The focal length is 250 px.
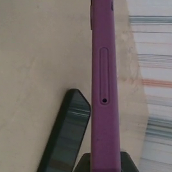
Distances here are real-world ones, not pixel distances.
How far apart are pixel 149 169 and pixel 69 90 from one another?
0.72m

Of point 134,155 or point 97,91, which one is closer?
point 97,91

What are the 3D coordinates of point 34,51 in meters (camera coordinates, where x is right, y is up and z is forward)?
(-0.052, 0.035, 0.255)

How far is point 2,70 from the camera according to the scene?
8.56 inches

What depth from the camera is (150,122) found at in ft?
3.25

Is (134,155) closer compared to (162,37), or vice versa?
(162,37)

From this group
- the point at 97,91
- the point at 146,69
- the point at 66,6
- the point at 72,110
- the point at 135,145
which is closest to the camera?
the point at 97,91

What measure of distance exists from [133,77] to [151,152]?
431 millimetres

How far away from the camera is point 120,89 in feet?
1.85

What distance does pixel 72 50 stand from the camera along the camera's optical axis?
12.97 inches

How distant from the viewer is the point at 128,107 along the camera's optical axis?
25.82 inches

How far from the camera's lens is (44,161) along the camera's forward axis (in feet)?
0.96

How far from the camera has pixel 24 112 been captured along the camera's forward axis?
253 millimetres

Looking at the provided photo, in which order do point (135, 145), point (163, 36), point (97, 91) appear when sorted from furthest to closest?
point (135, 145), point (163, 36), point (97, 91)

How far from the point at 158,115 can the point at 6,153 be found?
2.619 feet

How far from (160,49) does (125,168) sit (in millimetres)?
587

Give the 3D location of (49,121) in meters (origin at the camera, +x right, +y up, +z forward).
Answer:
(-0.043, -0.042, 0.299)

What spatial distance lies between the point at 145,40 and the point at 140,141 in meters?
0.40

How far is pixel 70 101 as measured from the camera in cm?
32.2

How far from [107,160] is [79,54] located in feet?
0.94

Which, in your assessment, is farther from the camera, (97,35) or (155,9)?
(155,9)

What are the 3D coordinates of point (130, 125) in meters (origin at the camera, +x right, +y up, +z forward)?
(0.125, -0.112, 0.698)

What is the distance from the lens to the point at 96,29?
0.291 ft
